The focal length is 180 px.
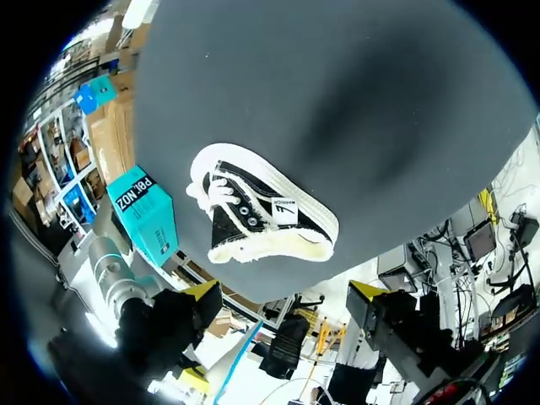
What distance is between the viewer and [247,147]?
0.810ft

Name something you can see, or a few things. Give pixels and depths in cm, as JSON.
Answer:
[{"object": "teal box", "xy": [144, 211], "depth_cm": 38.9}]

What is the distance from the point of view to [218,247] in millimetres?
208

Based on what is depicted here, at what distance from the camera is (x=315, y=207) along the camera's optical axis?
0.244m

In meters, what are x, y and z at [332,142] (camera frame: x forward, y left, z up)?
(0.193, -0.062, 0.086)

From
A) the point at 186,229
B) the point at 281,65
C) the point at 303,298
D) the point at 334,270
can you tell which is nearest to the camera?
the point at 281,65

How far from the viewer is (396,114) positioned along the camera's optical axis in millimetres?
137

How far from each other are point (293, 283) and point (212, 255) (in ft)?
0.987

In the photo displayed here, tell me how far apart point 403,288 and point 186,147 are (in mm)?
1262

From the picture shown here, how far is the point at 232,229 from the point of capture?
0.208 m

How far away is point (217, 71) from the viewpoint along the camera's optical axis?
0.180 metres

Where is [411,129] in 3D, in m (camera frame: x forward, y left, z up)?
(0.138, -0.143, 0.093)

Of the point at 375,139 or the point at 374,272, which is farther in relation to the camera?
the point at 374,272

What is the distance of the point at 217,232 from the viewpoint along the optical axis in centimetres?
21.9

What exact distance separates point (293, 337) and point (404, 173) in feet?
6.485

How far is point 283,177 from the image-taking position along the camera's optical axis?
0.806 feet

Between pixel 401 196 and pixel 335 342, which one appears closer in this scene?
pixel 401 196

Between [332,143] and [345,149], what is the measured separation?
18 millimetres
